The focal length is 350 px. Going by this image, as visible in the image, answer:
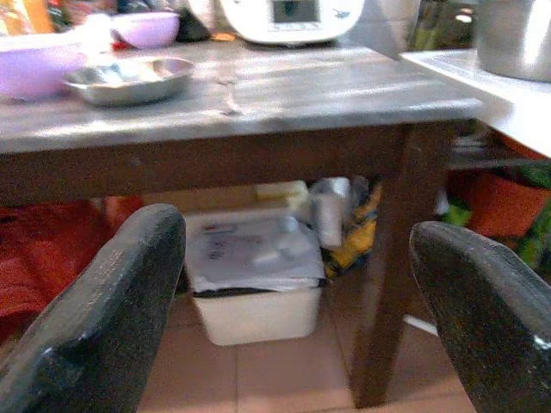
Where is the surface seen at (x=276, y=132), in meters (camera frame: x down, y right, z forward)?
(-0.086, -0.004, 0.394)

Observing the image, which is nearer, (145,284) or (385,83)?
(145,284)

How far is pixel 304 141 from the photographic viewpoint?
0.406m

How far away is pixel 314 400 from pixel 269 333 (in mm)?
206

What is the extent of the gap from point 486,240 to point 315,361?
936 mm

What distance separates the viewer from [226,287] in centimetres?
81.6

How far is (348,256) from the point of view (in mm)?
942

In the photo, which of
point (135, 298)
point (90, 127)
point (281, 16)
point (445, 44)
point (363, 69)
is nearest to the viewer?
point (135, 298)

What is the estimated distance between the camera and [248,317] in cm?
91.6

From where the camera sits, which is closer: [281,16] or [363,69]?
[363,69]

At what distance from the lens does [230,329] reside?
0.946m

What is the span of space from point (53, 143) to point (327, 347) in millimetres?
837

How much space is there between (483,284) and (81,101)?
0.495 metres

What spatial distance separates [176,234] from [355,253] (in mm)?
870

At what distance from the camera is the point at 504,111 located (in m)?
0.420

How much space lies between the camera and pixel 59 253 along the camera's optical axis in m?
0.627

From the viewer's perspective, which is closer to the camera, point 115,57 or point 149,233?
point 149,233

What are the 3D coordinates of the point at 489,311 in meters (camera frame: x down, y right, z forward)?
(0.020, 0.041, 0.069)

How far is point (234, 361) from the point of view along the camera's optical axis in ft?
3.067

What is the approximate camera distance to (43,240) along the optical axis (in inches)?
24.19

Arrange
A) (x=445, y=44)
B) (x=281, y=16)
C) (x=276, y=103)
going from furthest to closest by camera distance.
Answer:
(x=445, y=44) > (x=281, y=16) > (x=276, y=103)

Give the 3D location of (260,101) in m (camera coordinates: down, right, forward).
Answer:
(-0.128, -0.023, 0.413)

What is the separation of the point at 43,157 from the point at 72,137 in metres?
0.053
